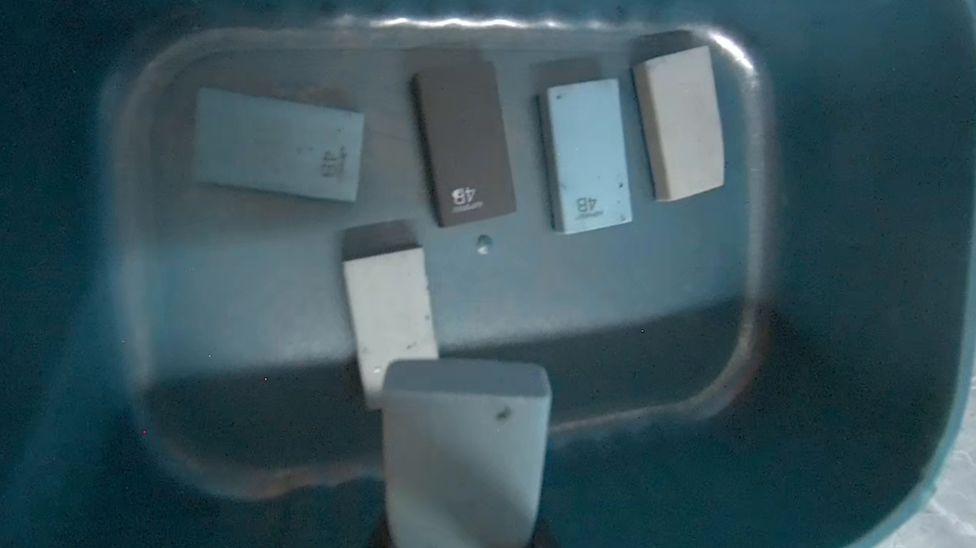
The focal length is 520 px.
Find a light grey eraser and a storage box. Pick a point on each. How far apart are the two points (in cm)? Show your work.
Light grey eraser: pixel (389, 310), depth ≈ 15.6 cm
Storage box: pixel (941, 38), depth ≈ 13.6 cm
Gap in the image plane ≈ 16.4 cm
Depth gap = 15.6 − 13.6 = 2.0 cm
Total distance = √(gap in the image plane² + depth gap²) = √(16.4² + 2.0²) = 16.5 cm
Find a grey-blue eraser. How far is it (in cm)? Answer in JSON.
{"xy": [464, 461], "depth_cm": 7.7}
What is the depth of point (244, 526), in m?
0.150
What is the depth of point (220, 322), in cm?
15.4
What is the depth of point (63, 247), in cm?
12.9
